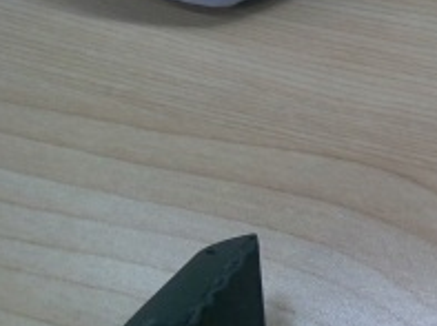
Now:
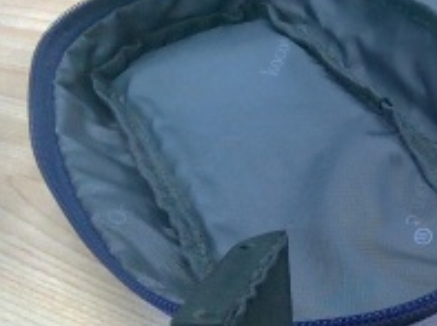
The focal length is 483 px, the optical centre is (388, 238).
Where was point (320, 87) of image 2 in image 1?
out of view
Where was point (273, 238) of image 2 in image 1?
on the gripper
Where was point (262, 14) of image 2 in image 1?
out of view
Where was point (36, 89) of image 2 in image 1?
out of view
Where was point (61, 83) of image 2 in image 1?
out of view
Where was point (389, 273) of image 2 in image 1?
out of view
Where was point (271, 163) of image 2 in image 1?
out of view
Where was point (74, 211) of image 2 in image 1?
out of view
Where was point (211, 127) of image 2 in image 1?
out of view
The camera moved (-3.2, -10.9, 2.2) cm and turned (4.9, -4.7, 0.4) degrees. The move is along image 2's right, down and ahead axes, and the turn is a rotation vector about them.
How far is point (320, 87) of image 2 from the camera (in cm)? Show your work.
Same point in image 1: out of view, so can't triangulate
Depth by eye ≈ 21.7 cm
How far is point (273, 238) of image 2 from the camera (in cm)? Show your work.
Same point in image 1: it moves with the camera, so can't triangulate
Depth by eye ≈ 9.6 cm
